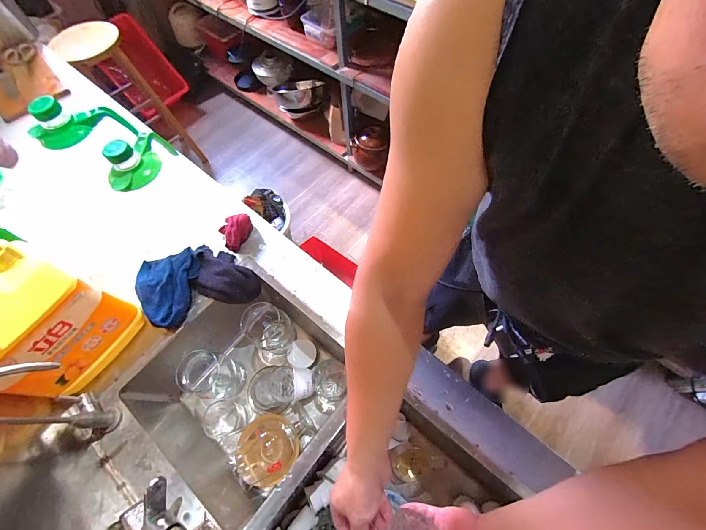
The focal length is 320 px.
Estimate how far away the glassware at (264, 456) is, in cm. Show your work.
Edges: (267, 413), (267, 489)
Actual span ≈ 15.4 cm
Span in pixels = 489 - 413 = 76 px
Depth = focal length · actual span / span in pixels = 320 · 15.4 / 76 = 64.8 cm
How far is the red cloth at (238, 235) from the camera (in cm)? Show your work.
Edges: (248, 215), (225, 245)
Actual span ≈ 8.2 cm
Span in pixels = √((248 - 225)² + (245 - 215)²) = 38 px
Depth = focal length · actual span / span in pixels = 320 · 8.2 / 38 = 69.1 cm
